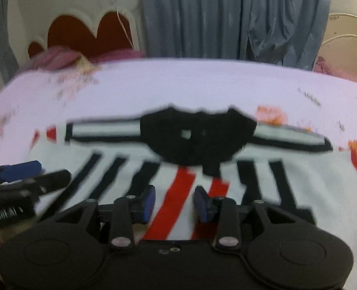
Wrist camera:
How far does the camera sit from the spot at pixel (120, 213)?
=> Roughly 78 mm.
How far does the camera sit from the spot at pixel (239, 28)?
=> Roughly 1069 mm.
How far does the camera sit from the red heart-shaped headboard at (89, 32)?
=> Roughly 1209 mm.
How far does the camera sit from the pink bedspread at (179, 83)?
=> Roughly 316 mm.
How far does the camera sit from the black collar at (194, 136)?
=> Roughly 216 mm.
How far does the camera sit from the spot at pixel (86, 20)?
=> Roughly 1138 mm.
